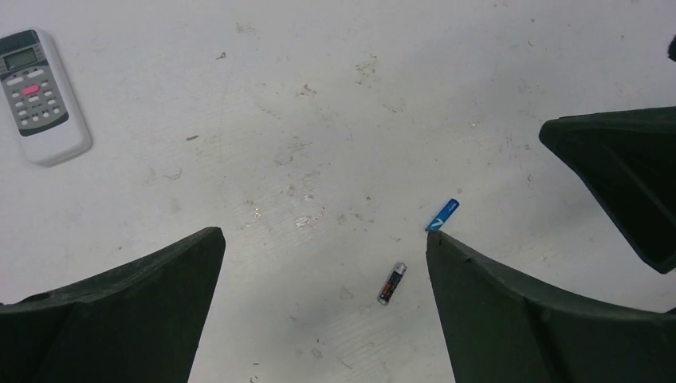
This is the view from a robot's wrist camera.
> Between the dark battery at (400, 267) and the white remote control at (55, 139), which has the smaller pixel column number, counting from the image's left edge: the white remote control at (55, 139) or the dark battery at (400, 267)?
the white remote control
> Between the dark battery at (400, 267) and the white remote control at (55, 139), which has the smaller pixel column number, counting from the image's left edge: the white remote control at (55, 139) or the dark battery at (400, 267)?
the white remote control
